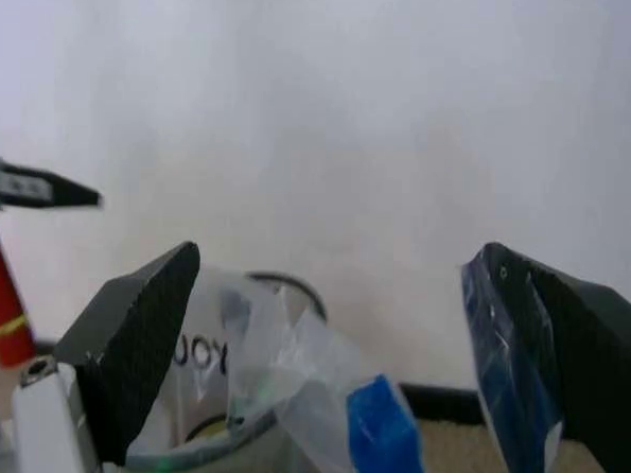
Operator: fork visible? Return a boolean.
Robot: false
